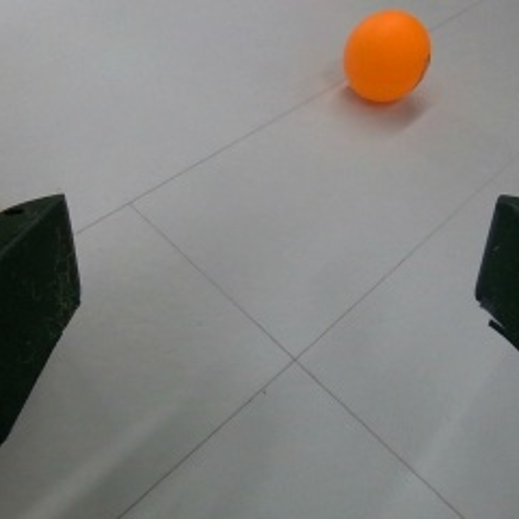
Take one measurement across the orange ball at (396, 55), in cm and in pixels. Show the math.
True span ≈ 3.7 cm
Edges: (344, 55), (429, 55)
Span in pixels = 429 - 344 = 85 px
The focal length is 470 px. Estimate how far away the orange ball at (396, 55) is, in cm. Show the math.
Depth = focal length · true span / span in pixels = 470 · 3.7 / 85 = 20.5 cm
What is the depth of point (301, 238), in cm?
17.9
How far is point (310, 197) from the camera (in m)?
0.19
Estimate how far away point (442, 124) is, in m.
0.23
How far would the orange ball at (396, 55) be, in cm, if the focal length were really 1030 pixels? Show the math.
Depth = focal length · true span / span in pixels = 1030 · 3.7 / 85 = 44.8 cm
